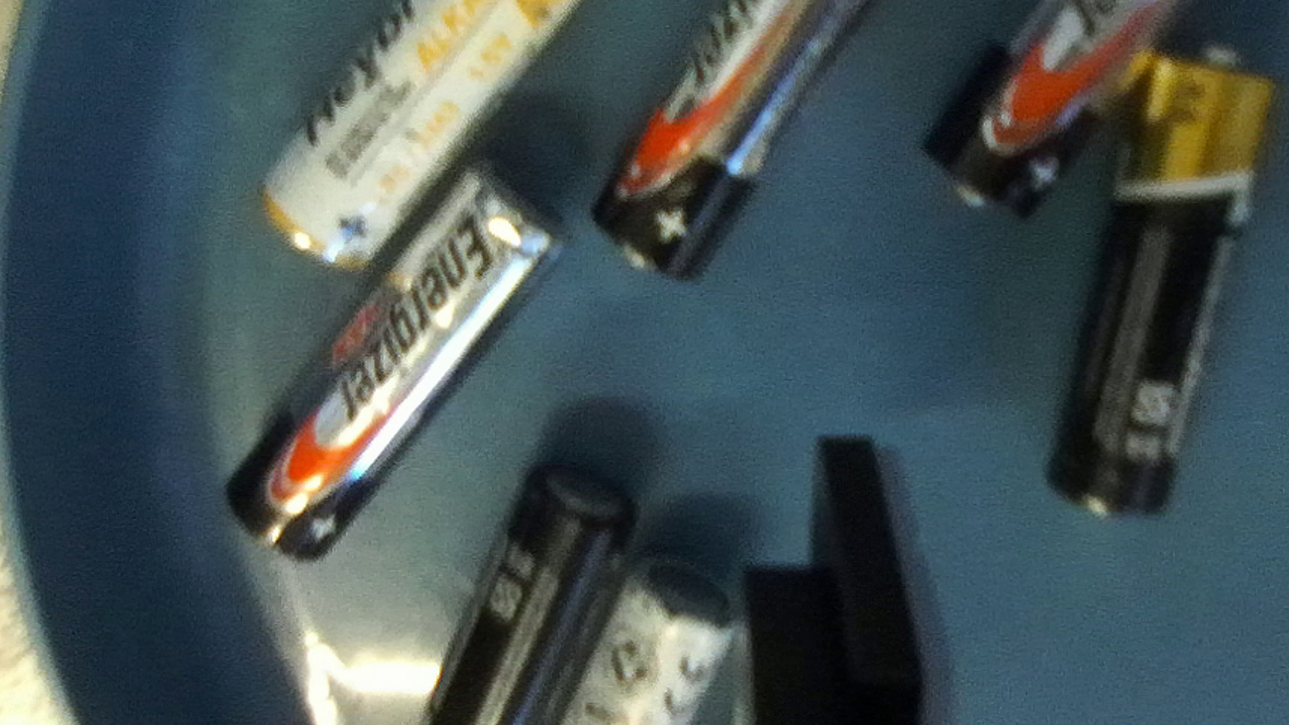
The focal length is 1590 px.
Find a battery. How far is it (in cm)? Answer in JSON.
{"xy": [467, 29], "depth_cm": 16.0}
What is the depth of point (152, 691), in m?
0.186
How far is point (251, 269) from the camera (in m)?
0.182
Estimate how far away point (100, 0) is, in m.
0.156
